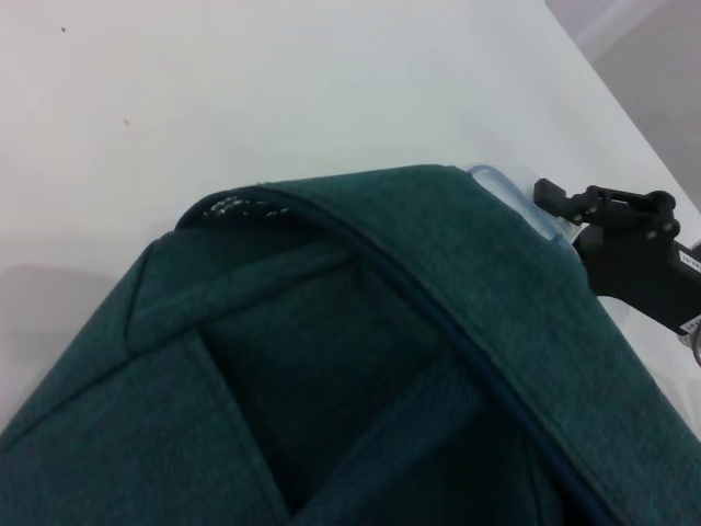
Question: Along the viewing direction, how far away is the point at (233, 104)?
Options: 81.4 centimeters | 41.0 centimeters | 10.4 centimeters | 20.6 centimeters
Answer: 41.0 centimeters

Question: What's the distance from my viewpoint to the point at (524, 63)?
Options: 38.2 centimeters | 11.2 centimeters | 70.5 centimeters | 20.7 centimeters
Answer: 70.5 centimeters

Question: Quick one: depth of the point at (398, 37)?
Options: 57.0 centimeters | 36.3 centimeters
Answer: 57.0 centimeters

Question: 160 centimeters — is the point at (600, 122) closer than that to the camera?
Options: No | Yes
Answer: Yes

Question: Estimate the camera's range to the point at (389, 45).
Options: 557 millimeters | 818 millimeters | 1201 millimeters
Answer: 557 millimeters

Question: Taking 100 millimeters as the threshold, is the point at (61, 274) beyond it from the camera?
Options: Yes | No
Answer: Yes

